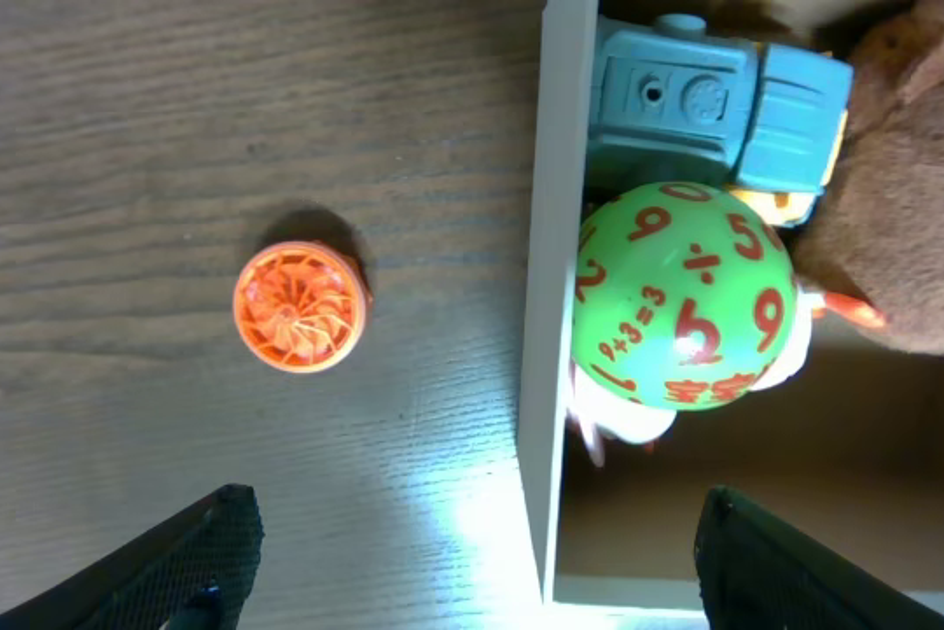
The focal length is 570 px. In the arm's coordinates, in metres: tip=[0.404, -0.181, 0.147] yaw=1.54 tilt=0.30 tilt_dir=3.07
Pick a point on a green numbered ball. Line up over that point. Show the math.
Green numbered ball: pixel (686, 294)
Going straight down, the gripper lands at: (461, 337)
Gap right in the picture ≈ 0.056 m
Gap up in the picture ≈ 0.031 m
Picture right, in the arm's axes = (cos(yaw), sin(yaw)) = (cos(1.54), sin(1.54)) = (0.031, 1.000)
Picture up, in the arm's axes = (-sin(yaw), cos(yaw)) = (-1.000, 0.031)
Move = gap right · picture right + gap up · picture up = 0.056 · (0.031, 1.000) + 0.031 · (-1.000, 0.031) = (-0.029, 0.057) m
Goal = tip + move = (0.404, -0.181) + (-0.029, 0.057) = (0.375, -0.124) m
Distance to move = √((-0.029)² + 0.057²) = 0.064 m
Already lined up (within 0.02 m)? 0.064 ≥ 0.02, so no
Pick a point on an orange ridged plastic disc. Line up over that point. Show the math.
Orange ridged plastic disc: pixel (301, 296)
Going straight down, the gripper lands at: (461, 337)
Gap right in the picture ≈ -0.062 m
Gap up in the picture ≈ 0.020 m
Picture right, in the arm's axes = (cos(yaw), sin(yaw)) = (cos(1.54), sin(1.54)) = (0.031, 1.000)
Picture up, in the arm's axes = (-sin(yaw), cos(yaw)) = (-1.000, 0.031)
Move = gap right · picture right + gap up · picture up = -0.062 · (0.031, 1.000) + 0.020 · (-1.000, 0.031) = (-0.022, -0.061) m
Goal = tip + move = (0.404, -0.181) + (-0.022, -0.061) = (0.382, -0.242) m
Distance to move = √((-0.022)² + (-0.061)²) = 0.065 m
Already lined up (within 0.02 m)? 0.065 ≥ 0.02, so no
